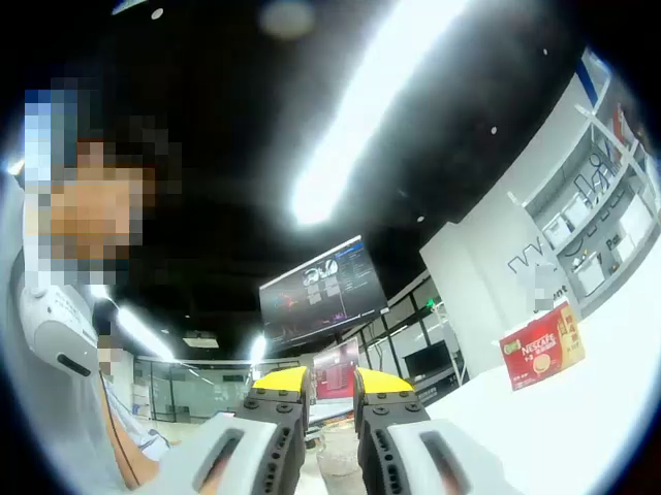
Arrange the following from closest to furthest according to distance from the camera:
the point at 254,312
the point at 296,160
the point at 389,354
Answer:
the point at 296,160 → the point at 254,312 → the point at 389,354

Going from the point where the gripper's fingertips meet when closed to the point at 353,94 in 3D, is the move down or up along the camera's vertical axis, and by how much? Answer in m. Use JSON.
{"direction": "up", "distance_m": 1.254}

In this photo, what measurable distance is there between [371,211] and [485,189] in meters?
1.695

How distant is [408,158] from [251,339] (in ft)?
15.049

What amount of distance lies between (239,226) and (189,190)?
0.694 metres

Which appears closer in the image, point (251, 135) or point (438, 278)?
point (251, 135)

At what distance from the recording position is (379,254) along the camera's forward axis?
3.121 meters

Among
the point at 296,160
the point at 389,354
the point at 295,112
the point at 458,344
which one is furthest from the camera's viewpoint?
the point at 389,354

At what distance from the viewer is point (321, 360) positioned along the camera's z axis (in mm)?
938

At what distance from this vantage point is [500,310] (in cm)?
205.1

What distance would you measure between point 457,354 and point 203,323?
13.938ft

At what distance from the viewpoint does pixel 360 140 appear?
1.442 meters

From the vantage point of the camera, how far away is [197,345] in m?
4.104

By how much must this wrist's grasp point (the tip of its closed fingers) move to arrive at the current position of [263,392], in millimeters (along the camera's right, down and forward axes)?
(-40, -4, -53)

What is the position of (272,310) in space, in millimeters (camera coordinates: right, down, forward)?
(-299, 214, 1024)

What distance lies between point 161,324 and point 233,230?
319.6cm

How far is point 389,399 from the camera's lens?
7.5cm

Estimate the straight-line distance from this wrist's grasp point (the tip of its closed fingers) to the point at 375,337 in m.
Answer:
5.207

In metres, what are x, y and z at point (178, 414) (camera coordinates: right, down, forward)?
(-3.836, 3.633, 3.404)

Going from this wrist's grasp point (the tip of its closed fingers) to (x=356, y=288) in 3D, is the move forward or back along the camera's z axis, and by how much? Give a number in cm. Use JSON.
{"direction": "forward", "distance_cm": 72.5}

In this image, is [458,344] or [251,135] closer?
[251,135]

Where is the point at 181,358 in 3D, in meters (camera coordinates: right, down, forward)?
(-4.025, 2.413, 4.366)

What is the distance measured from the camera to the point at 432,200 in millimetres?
2390

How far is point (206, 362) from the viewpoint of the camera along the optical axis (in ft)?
14.683

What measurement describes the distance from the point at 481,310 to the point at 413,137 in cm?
211.2

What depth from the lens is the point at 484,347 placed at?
6.745 feet
